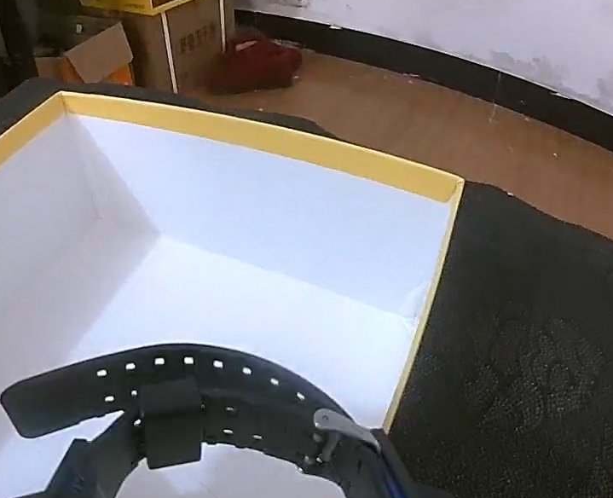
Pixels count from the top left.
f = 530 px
[INFO] depth to the point at (50,441): 240 millimetres
[INFO] farther from lens, the point at (106,485) or the point at (604,356): The point at (604,356)
[INFO] the point at (529,17) z distance from camera: 1263 millimetres
[INFO] range to the point at (54,380): 106 millimetres
[INFO] the point at (303,385) camera depth: 117 millimetres
[INFO] straight-line distance the point at (529,17) to the point at (373,480): 1491 millimetres
